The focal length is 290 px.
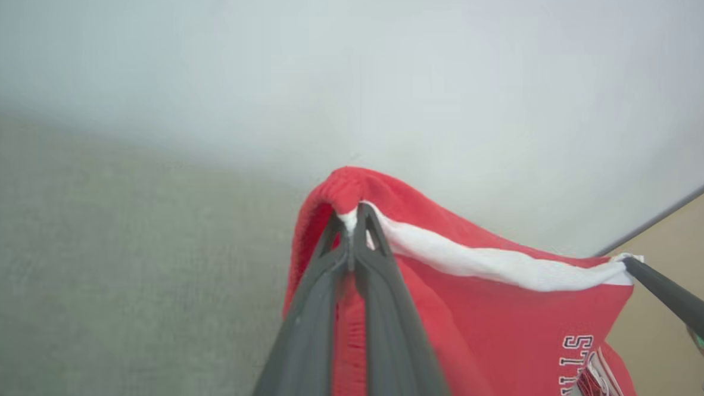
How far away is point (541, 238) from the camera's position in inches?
37.80

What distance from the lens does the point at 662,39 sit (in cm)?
47.9

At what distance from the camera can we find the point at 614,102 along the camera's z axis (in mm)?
599

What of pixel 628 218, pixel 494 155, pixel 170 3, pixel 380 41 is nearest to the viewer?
pixel 170 3

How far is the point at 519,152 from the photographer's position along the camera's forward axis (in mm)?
640

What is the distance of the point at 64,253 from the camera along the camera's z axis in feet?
0.603

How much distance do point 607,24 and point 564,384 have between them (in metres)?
0.578

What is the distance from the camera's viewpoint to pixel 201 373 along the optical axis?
177mm

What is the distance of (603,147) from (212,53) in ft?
2.876

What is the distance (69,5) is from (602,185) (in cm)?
118.3

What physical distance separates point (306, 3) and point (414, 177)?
368 mm

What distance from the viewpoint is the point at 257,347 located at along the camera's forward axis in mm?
206

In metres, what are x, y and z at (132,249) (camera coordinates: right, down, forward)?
(-0.165, 0.039, 0.210)

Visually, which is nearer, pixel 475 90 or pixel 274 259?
pixel 274 259

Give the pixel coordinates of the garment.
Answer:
(473, 312)

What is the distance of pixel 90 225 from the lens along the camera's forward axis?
20.7cm

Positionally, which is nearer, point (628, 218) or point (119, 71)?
point (119, 71)

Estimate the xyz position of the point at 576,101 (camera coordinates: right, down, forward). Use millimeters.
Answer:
(455, -196, 579)
